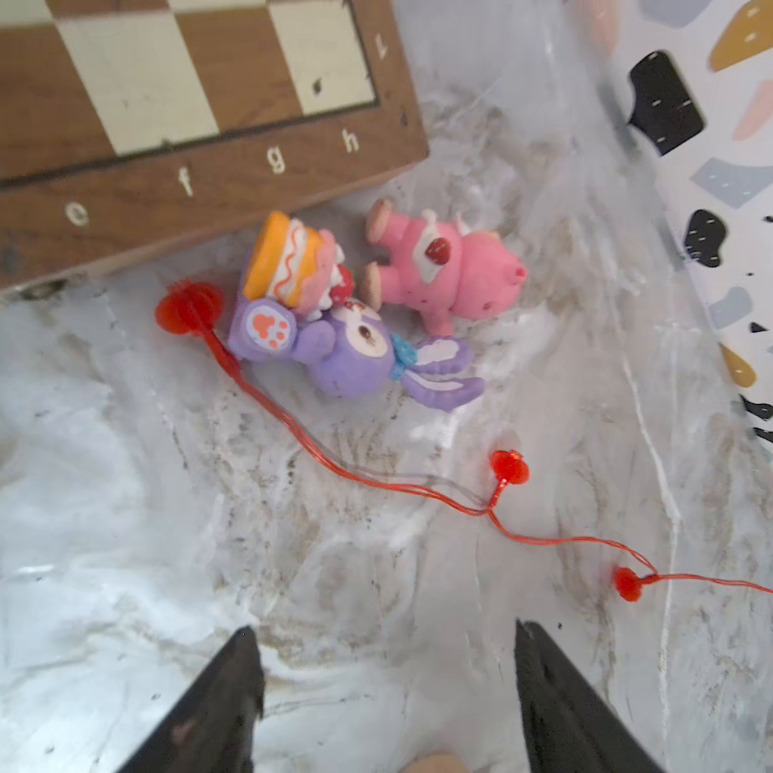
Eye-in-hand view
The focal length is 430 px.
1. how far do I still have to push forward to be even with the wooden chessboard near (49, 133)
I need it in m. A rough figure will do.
0.05
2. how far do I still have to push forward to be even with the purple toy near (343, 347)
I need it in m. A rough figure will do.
0.07
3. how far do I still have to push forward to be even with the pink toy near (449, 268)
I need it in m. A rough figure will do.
0.10
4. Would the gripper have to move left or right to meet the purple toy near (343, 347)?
left
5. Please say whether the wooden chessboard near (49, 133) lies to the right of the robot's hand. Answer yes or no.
no
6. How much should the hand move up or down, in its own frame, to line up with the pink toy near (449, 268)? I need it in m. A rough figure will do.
up 0.06
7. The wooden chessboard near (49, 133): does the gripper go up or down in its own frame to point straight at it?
up
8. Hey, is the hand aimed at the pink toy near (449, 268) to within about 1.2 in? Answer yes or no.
no
